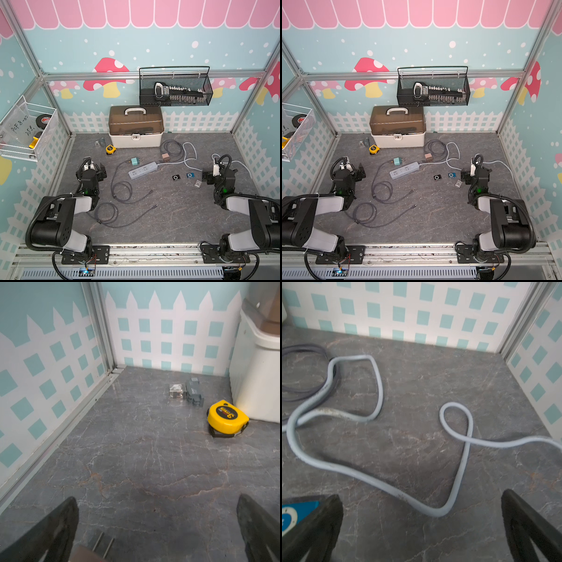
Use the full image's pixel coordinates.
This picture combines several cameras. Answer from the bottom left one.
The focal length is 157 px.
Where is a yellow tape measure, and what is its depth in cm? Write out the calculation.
Pixel: (227, 419)
Endpoints: (212, 436), (236, 407)
Apparent span = sqrt((236 - 212)^2 + (436 - 407)^2) = 38 px
Real span ≈ 6.3 cm
Depth = focal length * real span / apparent span = 157 * 6.3 / 38 = 26.0 cm
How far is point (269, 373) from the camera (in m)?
0.216
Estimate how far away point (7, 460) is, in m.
0.275
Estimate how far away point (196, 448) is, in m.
0.243
